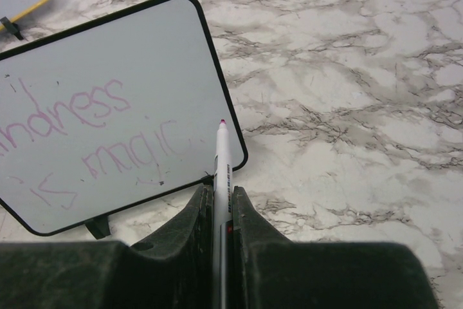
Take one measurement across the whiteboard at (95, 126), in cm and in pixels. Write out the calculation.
Physical size ≈ 21.0 cm
Endpoints: (62, 32), (124, 208)
Apparent size = √((124 − 62)² + (208 − 32)²) = 187 px
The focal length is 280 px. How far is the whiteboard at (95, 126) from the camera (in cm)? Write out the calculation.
Depth = focal length × physical size / apparent size = 280 × 21.0 / 187 = 31.4 cm
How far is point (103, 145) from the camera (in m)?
0.32
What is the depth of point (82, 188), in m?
0.34
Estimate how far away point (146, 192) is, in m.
0.36
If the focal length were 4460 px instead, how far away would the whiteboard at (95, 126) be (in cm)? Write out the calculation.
Depth = focal length × physical size / apparent size = 4460 × 21.0 / 187 = 500.9 cm
